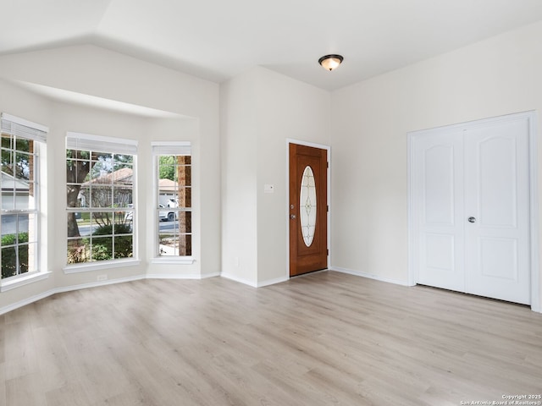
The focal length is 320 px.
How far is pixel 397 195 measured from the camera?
4.84 m

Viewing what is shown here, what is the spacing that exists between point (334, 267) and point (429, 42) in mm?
3723

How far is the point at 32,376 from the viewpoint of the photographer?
91.4 inches

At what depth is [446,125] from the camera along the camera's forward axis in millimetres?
4312

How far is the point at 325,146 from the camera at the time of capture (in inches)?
224

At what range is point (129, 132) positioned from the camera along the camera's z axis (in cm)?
502

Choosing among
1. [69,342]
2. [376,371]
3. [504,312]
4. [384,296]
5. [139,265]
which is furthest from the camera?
[139,265]

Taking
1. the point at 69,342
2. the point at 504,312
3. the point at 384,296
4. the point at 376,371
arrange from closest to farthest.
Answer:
the point at 376,371 → the point at 69,342 → the point at 504,312 → the point at 384,296

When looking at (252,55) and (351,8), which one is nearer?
(351,8)

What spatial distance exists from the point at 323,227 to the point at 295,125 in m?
1.87

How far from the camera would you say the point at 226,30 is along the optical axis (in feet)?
12.1

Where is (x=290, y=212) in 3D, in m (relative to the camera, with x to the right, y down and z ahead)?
(0.32, 0.16, 5.15)

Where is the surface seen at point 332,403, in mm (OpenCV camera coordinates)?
(385, 1261, 1990)

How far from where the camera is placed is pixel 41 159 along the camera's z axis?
14.0 feet

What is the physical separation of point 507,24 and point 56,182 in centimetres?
599

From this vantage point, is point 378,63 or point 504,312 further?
point 378,63

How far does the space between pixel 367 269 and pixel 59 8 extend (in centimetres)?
511

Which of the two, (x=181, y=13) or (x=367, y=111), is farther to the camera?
(x=367, y=111)

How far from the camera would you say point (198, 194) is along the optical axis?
17.0 feet

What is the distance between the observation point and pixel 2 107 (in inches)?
141

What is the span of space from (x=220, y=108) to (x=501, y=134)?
4026mm

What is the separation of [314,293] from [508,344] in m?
2.15

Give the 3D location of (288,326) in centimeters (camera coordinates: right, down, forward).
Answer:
(18, 125, 323)
